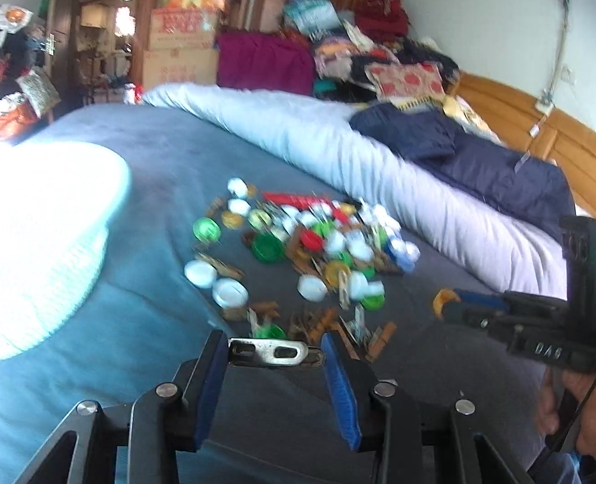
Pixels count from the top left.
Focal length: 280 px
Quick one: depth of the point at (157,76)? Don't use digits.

one hundred twenty-three centimetres

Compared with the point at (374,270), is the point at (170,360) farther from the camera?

nope

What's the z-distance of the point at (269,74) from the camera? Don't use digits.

one hundred thirty-nine centimetres

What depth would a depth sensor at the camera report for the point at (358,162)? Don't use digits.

fifty-five centimetres

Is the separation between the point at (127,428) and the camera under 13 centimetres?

yep

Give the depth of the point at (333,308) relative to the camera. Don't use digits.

thirty centimetres

